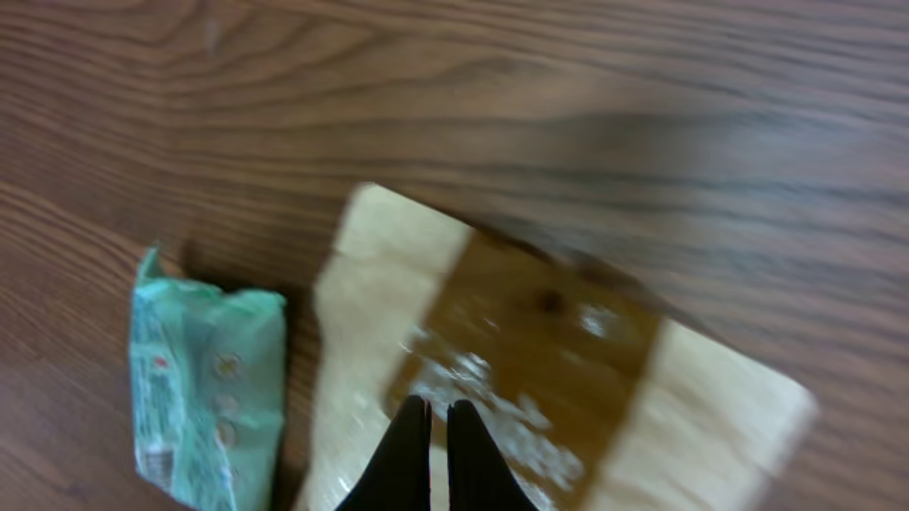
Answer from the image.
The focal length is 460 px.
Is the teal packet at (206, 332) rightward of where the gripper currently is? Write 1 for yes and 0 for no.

0

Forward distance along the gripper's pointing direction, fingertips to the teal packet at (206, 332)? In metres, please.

0.076 metres

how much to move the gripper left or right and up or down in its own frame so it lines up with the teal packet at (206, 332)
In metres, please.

0.094 metres to the left / 0.030 metres down

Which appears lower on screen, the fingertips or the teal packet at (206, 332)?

the fingertips

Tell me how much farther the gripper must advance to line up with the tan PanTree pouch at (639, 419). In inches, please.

1.6 inches

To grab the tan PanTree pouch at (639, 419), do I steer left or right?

right

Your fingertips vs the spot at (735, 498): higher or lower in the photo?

higher

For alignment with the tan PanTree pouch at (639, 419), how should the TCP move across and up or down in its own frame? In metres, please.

0.061 metres to the right / 0.040 metres down

